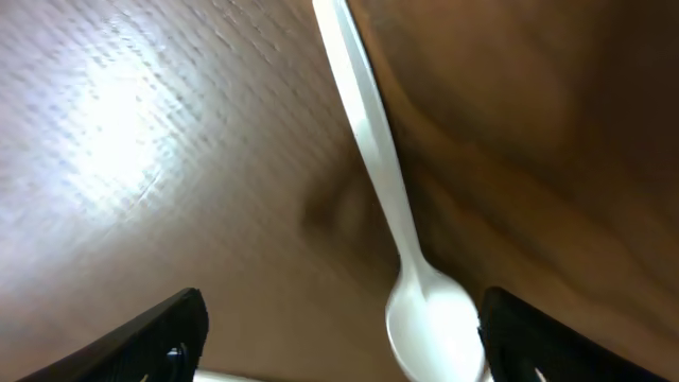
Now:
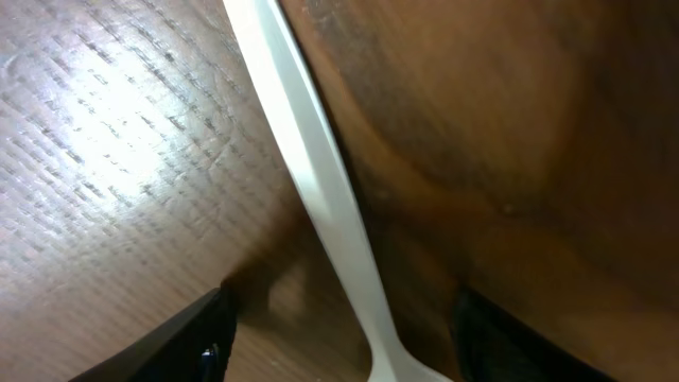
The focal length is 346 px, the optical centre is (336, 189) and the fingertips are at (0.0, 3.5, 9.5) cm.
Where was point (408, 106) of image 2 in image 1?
[431, 81]
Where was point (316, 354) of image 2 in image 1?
[359, 270]
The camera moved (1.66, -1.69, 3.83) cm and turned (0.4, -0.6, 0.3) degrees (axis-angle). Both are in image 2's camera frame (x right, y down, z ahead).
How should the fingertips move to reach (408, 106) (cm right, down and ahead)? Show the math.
Match in image 1: (431, 81)
Lens distortion: small
Corrected for the turn = (431, 81) rotated by (-0.4, 0.6, -0.3) degrees = (434, 83)
Shift in x = 434 − 408 = 26 px
Pixels from centre = 434 − 336 = 98 px
Depth = (focal length × move right − pixels from centre × move ahead) / shift = (346 × 1.66 − 98 × 3.83) / 26 = (574.36 − 375.34) / 26 = 199.02 / 26 = 7.7 cm
Right of the camera = (x − centre x) × depth / focal length = (408 − 336) × 7.7 / 346 = 1.6 cm
Down from the camera = (y − centre y) × depth / focal length = (106 − 189) × 7.7 / 346 = -1.8 cm
Offset = (right, down, depth) − fingertips = (1.6, -1.8, 7.7) − (0.0, 3.5, 9.5) = (1.6, -5.3, -1.8) cm
Between the fingers? no
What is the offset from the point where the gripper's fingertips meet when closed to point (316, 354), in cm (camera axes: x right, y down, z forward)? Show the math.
Match in image 1: (359, 270)
Lens distortion: small
Corrected for the turn = (359, 270) rotated by (-0.4, 0.6, -0.3) degrees = (363, 272)
Shift in y = 272 − 354 = -82 px
Pixels from centre = 272 − 189 = 83 px
Depth = (focal length × move down − pixels from centre × move ahead) / shift = (346 × (-1.69) − 83 × 3.83) / (-82) = (-584.74 − 317.89) / (-82) = -902.63 / (-82) = 11.0 cm
Right of the camera = (x − centre x) × depth / focal length = (316 − 336) × 11.0 / 346 = -0.6 cm
Down from the camera = (y − centre y) × depth / focal length = (354 − 189) × 11.0 / 346 = 5.2 cm
Offset = (right, down, depth) − fingertips = (-0.6, 5.2, 11.0) − (0.0, 3.5, 9.5) = (-0.6, 1.7, 1.5) cm
Between the fingers? no
